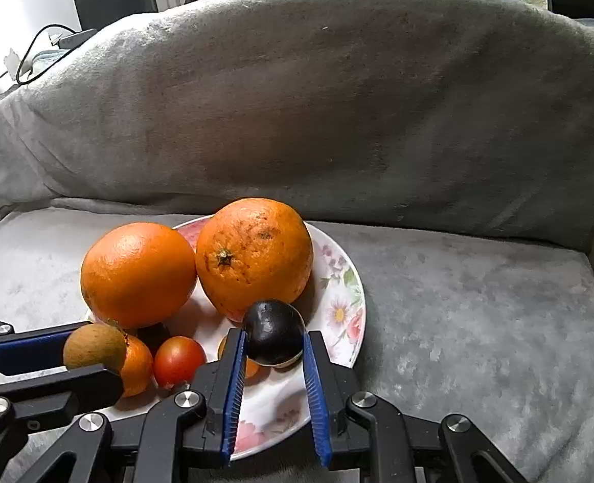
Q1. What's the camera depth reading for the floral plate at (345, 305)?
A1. 16.8 centimeters

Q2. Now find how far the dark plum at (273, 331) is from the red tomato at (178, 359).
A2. 6.9 centimeters

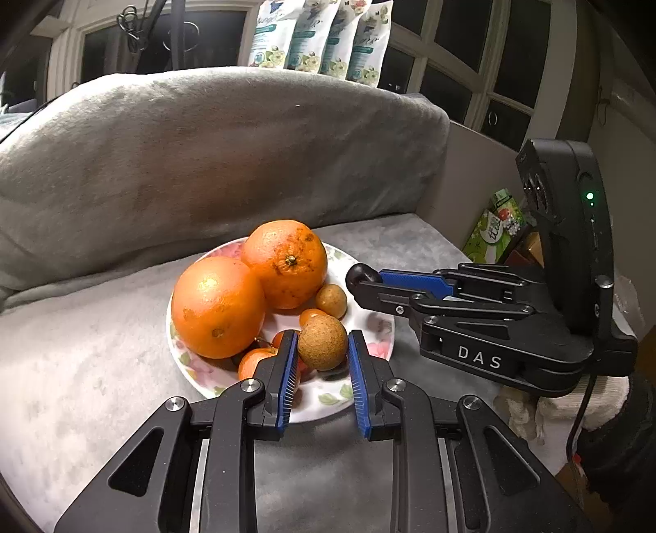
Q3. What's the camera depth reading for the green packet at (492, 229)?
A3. 58.6 centimeters

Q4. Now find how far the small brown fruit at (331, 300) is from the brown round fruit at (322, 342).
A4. 9.6 centimeters

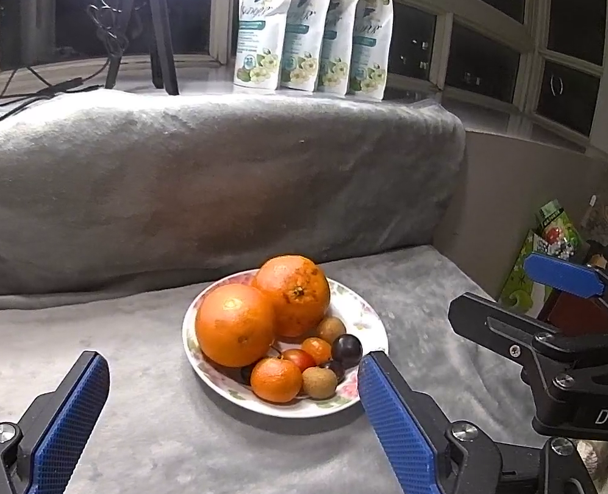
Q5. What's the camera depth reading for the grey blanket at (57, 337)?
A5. 28.6 centimeters

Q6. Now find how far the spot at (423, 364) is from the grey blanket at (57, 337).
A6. 34.9 centimeters

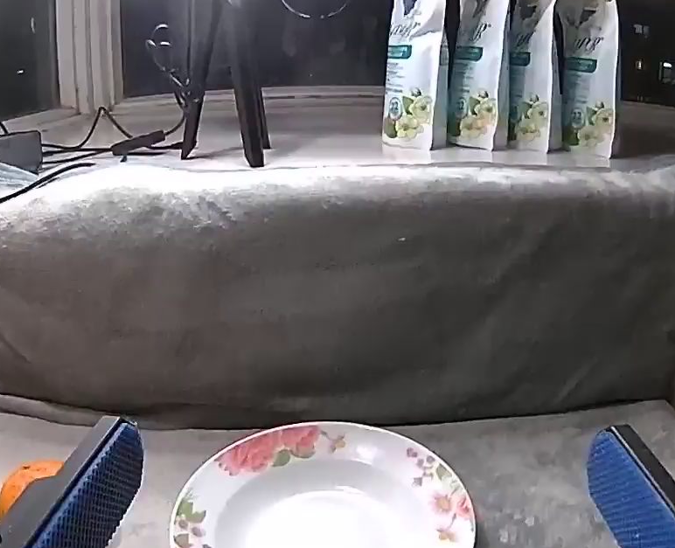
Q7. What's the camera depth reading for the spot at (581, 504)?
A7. 31.4 centimeters

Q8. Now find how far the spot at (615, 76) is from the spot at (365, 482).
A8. 44.0 centimeters

